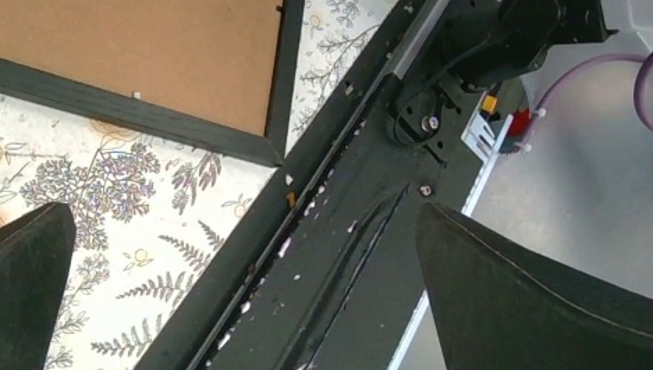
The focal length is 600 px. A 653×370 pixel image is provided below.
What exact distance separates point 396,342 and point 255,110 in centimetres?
19.8

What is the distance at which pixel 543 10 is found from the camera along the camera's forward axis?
1.379 feet

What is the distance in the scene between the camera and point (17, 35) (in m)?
0.311

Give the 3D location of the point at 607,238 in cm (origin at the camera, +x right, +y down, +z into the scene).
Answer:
(27.7, 5.1, 63.6)

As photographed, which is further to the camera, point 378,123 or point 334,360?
point 378,123

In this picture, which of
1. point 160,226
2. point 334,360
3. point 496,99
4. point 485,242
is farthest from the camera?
point 496,99

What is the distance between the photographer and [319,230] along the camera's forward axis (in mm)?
430

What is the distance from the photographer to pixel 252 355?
0.387 metres

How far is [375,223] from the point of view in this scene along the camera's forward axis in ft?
1.507

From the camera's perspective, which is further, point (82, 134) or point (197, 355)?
point (197, 355)

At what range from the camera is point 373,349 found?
44.2cm

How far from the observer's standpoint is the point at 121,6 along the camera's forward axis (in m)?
0.351

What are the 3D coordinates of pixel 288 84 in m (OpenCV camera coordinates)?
(-0.027, -0.071, 0.419)

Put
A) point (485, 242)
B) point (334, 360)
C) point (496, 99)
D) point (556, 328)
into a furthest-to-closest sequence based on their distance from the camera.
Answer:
1. point (496, 99)
2. point (334, 360)
3. point (485, 242)
4. point (556, 328)

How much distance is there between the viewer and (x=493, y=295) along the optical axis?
109 mm

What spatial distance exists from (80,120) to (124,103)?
28 mm

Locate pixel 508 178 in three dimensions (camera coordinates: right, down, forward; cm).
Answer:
(16.1, -0.7, 55.8)

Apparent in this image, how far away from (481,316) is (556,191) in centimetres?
51.6

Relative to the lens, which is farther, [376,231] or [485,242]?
[376,231]

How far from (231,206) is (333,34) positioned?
0.538 feet

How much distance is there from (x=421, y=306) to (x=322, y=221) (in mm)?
107

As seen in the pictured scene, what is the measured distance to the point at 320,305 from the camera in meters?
0.423

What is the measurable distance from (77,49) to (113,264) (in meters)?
0.128
